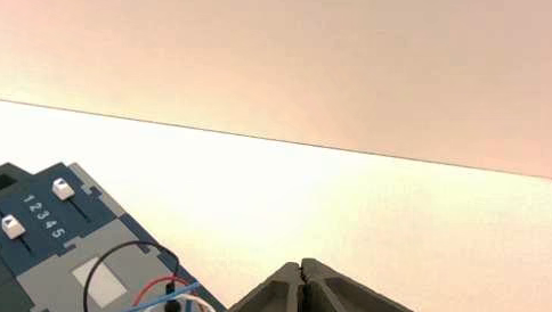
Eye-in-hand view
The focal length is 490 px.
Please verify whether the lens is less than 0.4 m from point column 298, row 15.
nope

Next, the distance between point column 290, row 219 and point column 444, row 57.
around 0.257 m

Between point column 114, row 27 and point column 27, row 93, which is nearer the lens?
point column 114, row 27

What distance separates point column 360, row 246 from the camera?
around 0.541 m

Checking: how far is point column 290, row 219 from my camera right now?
around 0.569 m

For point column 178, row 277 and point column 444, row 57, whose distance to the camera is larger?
point column 444, row 57

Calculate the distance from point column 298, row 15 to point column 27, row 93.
around 0.432 m

